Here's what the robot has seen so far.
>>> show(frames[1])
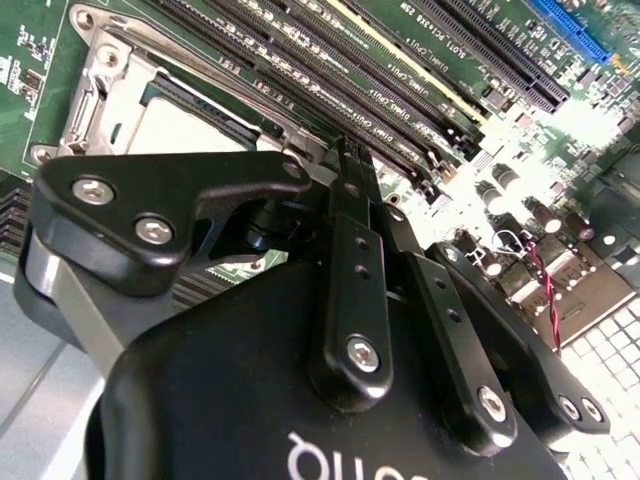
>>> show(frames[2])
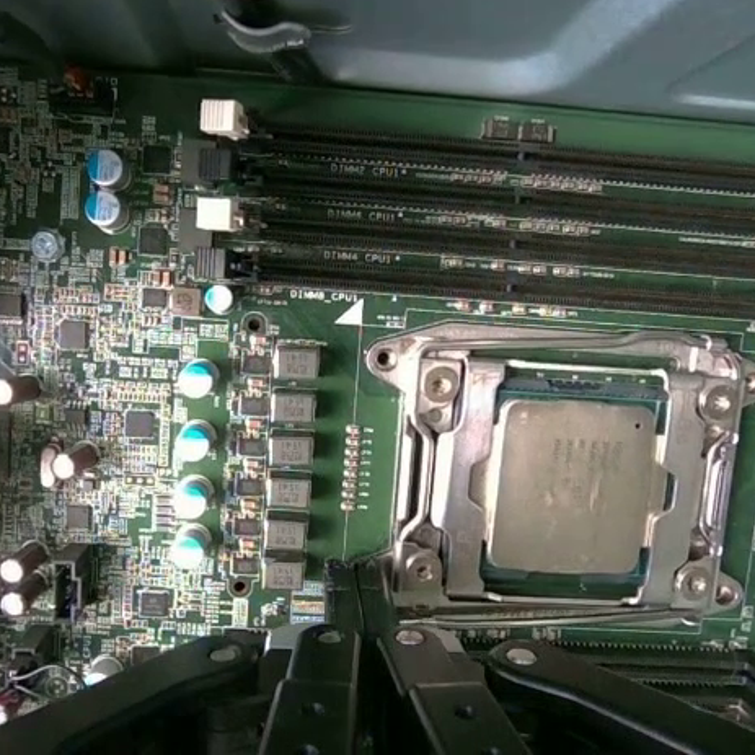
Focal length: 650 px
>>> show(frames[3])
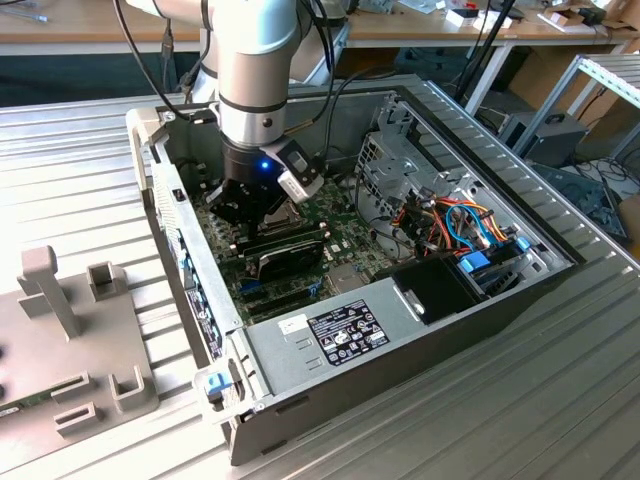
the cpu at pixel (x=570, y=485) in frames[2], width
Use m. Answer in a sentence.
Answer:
I'd put it at 0.042 metres.
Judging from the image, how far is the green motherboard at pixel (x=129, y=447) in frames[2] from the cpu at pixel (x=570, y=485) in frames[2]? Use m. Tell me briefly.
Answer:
Around 0.110 metres.
